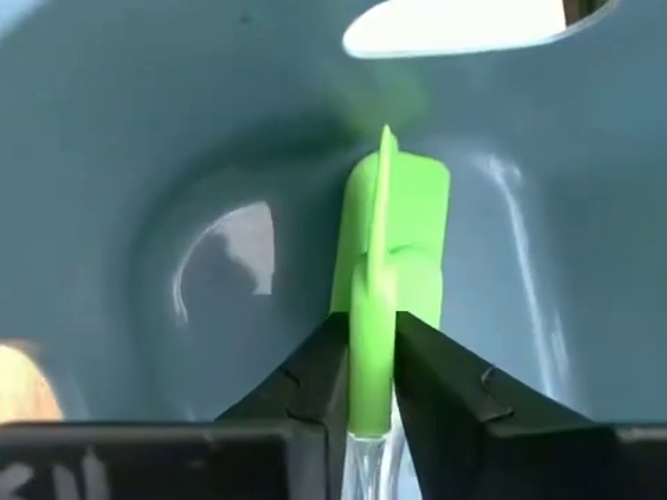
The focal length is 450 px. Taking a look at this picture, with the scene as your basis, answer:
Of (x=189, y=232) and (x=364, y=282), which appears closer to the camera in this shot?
(x=364, y=282)

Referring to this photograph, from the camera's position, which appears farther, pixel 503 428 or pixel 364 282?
pixel 364 282

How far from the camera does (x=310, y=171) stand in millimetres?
133

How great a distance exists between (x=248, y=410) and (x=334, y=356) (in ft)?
0.07

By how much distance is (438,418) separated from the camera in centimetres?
7.4

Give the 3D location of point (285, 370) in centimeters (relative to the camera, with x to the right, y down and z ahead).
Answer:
(-0.8, 2.0, 7.4)

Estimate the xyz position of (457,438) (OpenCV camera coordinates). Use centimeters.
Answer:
(1.8, 2.8, 6.6)

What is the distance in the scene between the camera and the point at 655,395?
0.13 metres

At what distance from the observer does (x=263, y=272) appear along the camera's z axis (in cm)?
12.4

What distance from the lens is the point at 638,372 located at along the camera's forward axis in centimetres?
13.4

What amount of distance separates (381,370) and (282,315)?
4.5 centimetres

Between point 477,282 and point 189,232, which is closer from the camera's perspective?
point 189,232

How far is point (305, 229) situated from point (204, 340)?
4.2 centimetres

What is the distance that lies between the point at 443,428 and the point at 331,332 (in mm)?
29

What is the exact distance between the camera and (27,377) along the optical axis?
0.303 feet

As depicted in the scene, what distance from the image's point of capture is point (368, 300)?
90mm

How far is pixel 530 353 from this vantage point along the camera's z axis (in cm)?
15.2
